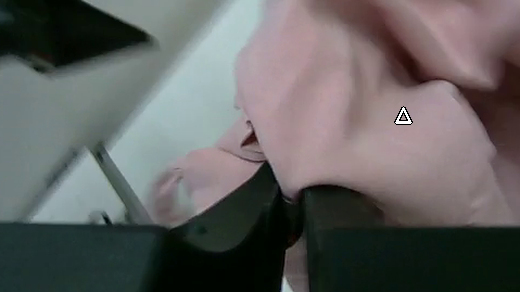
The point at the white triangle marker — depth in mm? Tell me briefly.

136 mm.

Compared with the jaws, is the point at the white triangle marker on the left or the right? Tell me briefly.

Right, judging by the image.

